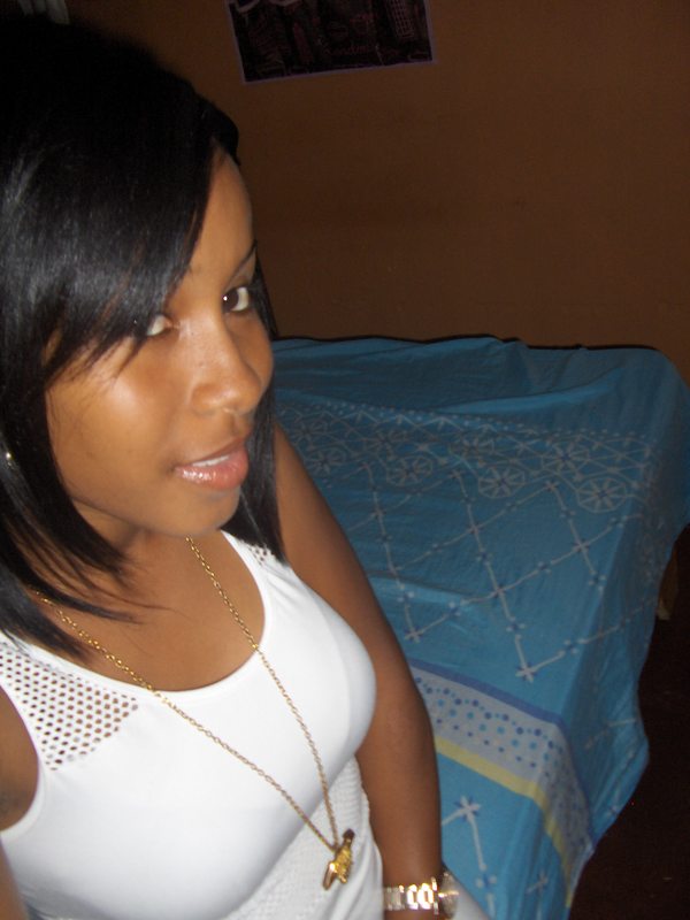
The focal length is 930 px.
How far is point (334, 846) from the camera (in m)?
0.552
